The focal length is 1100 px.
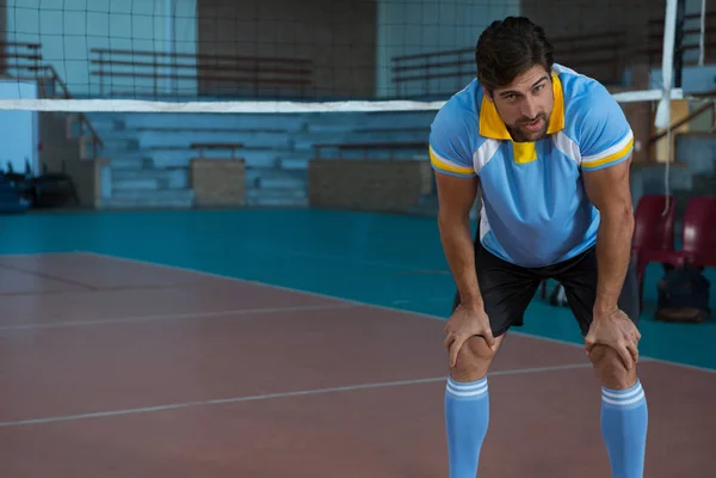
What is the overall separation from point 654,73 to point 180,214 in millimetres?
8257

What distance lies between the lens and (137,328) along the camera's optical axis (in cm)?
662

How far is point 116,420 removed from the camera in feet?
14.3

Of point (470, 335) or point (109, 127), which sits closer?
point (470, 335)

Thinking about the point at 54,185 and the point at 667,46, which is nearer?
the point at 667,46

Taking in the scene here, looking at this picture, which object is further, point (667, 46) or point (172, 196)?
point (172, 196)

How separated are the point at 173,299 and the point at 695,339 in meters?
3.62

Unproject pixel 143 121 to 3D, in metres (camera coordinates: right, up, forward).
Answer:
(-4.48, 2.46, 22.92)

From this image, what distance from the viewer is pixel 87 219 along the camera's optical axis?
17.4 metres

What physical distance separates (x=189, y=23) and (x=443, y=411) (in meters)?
20.9

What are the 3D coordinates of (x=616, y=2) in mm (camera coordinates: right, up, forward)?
(4906, 4475, 20812)

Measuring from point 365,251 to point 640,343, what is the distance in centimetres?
592

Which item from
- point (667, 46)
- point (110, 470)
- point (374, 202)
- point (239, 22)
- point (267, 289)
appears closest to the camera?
point (110, 470)

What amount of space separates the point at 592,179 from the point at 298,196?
66.7 feet

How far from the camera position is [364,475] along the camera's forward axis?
11.9ft

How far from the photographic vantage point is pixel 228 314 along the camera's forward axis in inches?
282

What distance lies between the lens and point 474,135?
9.44 ft

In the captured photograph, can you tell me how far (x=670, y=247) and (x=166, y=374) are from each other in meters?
3.66

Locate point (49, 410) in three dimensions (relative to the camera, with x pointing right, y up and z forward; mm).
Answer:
(-1271, -705, 4516)

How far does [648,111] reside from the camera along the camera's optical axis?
1600cm

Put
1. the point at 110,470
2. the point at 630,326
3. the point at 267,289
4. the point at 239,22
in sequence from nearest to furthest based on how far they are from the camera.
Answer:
the point at 630,326
the point at 110,470
the point at 267,289
the point at 239,22

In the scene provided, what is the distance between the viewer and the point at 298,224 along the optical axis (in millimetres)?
16359

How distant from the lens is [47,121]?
22.3m
